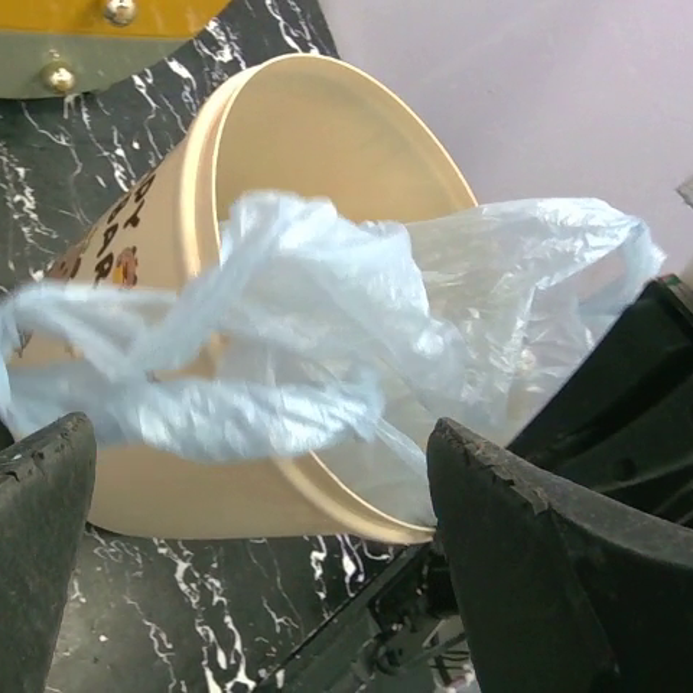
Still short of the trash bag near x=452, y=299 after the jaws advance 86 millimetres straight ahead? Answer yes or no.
yes
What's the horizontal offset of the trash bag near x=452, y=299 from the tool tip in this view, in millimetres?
103 millimetres right, more or less.
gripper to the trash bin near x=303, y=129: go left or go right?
That's right.
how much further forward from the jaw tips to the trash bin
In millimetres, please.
Still 241 millimetres.
